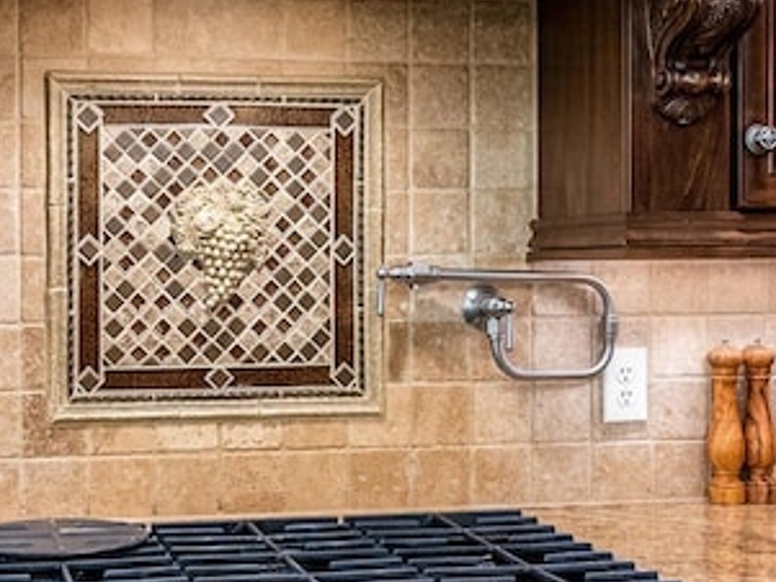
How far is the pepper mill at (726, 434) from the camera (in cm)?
253.9
